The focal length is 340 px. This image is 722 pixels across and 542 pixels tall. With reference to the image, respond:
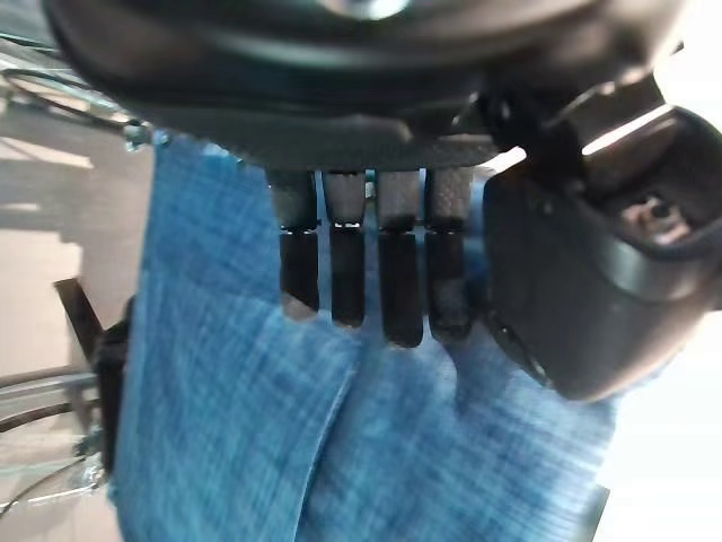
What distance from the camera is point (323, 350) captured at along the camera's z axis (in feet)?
0.628

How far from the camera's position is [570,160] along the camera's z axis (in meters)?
0.051

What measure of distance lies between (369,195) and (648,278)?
0.321ft

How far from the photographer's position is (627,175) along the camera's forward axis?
51 mm

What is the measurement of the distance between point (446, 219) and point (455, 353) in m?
0.062

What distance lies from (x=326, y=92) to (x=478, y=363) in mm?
121

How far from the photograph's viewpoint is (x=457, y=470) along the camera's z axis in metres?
0.145

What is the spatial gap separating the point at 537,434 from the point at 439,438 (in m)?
0.041

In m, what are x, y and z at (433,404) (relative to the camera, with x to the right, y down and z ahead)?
(0.025, 0.054, 0.153)

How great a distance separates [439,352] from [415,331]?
0.116 ft

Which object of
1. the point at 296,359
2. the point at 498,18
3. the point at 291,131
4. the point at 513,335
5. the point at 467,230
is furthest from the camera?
the point at 296,359

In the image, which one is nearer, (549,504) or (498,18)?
(498,18)

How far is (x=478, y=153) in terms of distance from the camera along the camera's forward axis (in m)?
0.078

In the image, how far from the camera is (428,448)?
0.152 meters

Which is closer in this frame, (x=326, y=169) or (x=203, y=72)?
(x=203, y=72)

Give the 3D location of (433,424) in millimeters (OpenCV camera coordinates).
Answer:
(25, 62, 152)

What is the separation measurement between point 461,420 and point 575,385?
0.080 m

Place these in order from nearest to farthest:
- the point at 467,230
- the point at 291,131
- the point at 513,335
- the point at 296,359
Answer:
the point at 291,131 < the point at 513,335 < the point at 467,230 < the point at 296,359

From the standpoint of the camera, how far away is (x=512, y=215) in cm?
6.6

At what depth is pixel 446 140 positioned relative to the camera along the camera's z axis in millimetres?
67

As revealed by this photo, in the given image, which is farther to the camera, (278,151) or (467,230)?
(467,230)

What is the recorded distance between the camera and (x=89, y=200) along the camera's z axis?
0.620 meters

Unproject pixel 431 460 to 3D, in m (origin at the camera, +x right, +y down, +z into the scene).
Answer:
(0.023, 0.078, 0.151)
